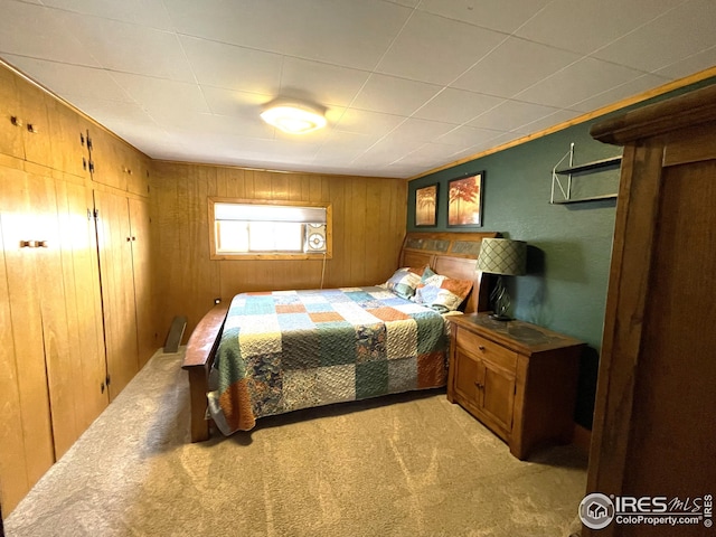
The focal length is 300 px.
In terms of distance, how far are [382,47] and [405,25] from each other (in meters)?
0.17

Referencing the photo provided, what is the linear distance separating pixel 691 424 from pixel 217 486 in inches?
80.2

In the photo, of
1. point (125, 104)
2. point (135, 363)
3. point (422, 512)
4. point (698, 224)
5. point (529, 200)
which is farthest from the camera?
point (135, 363)

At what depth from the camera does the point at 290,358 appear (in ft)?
7.46

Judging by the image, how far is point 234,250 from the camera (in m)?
4.01

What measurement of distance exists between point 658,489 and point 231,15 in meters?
1.89

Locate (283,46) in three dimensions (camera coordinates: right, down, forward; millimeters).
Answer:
(-339, -1011, 1353)

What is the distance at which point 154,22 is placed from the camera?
47.6 inches

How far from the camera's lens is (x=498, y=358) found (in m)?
2.07

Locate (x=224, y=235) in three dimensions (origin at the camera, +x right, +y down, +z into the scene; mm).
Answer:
(-1780, -439, 3957)

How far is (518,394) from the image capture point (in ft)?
6.27

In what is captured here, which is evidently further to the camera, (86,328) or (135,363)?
(135,363)

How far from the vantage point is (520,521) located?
1.50m

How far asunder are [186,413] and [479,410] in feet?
7.54

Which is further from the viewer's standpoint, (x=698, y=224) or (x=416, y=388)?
(x=416, y=388)

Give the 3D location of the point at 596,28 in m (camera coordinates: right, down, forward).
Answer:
(0.97, -0.98, 1.21)

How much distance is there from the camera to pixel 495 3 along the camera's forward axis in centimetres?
109

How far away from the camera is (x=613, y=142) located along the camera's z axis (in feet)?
2.06

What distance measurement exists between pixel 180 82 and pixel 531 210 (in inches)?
105

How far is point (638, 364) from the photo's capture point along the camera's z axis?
2.00ft

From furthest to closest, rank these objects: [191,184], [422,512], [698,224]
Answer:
[191,184], [422,512], [698,224]

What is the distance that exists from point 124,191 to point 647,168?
3.60 m
